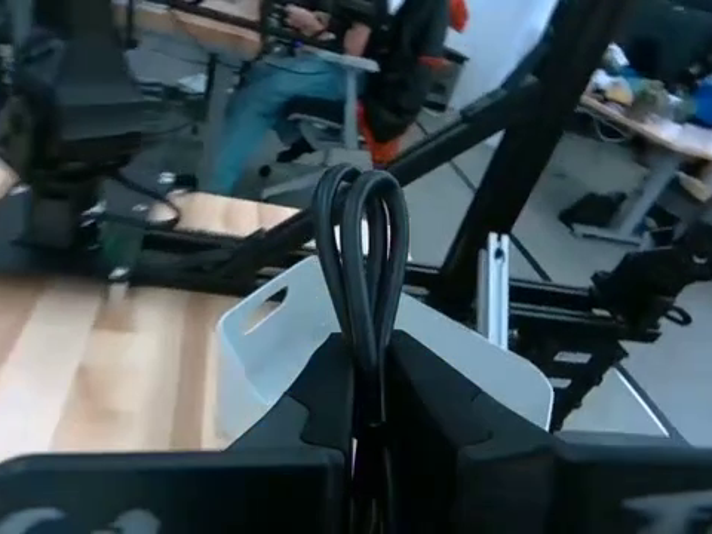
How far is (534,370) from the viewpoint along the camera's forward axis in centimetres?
33.1

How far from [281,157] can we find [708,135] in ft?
7.997

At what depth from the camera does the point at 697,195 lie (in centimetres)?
329.8

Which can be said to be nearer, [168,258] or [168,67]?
[168,258]

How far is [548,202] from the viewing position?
3.556 metres

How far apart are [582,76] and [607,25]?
35 millimetres

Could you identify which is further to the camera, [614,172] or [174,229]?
[614,172]

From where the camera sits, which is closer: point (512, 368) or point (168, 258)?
point (512, 368)

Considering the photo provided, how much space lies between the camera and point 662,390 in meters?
2.084

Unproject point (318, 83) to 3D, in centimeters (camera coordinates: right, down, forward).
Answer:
(-16.5, -77.9, 204.1)

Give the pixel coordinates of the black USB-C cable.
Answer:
[359,244]

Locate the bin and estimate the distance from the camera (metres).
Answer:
(264, 349), 0.348 metres

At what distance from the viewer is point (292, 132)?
2267 millimetres

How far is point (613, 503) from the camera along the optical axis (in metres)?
0.037

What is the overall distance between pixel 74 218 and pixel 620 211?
3.514 meters

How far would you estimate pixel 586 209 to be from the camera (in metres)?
3.286

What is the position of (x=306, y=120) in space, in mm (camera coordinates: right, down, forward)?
(-232, -669, 2194)

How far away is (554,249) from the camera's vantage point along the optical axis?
113.54 inches

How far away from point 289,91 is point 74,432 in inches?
77.38
